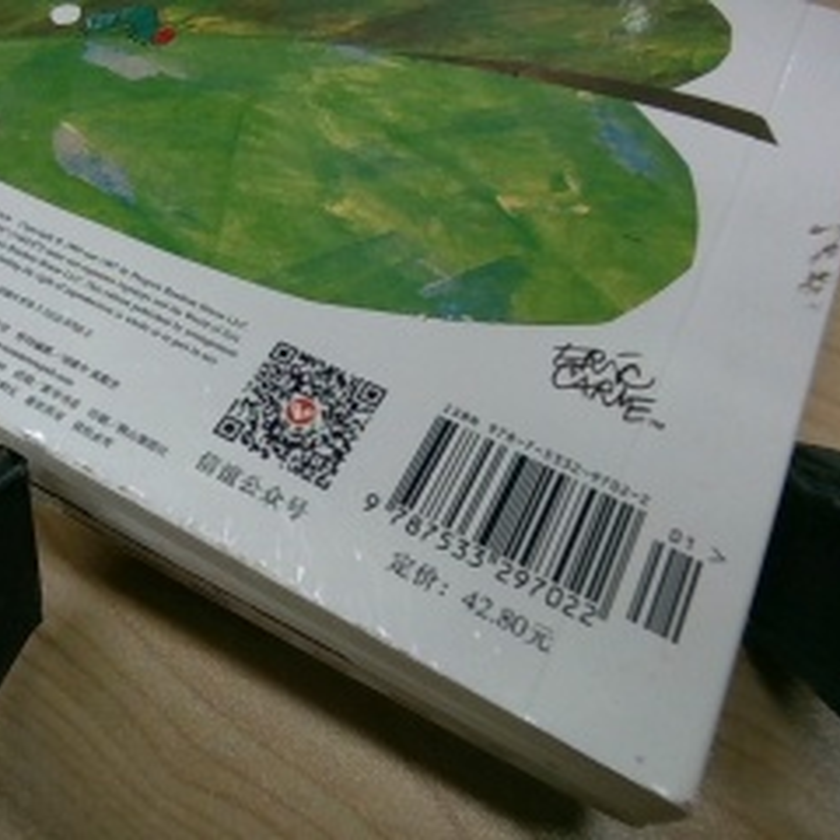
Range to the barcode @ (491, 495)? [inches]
2.9 inches.
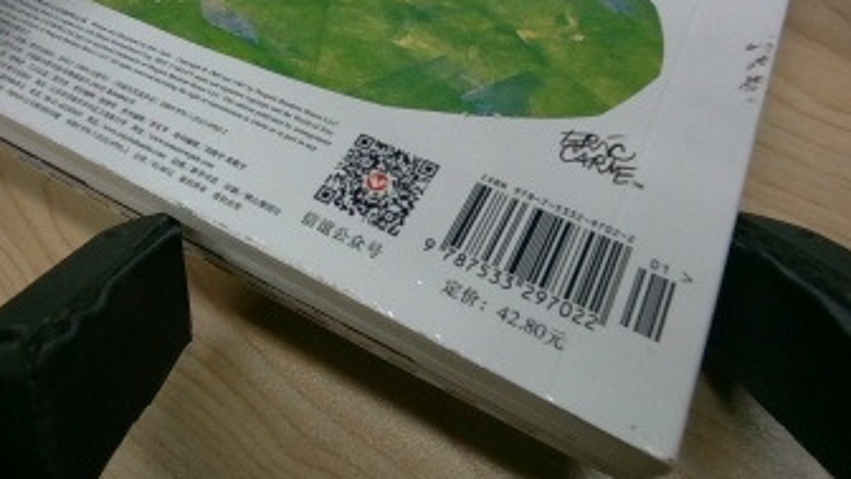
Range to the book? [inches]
3.4 inches.
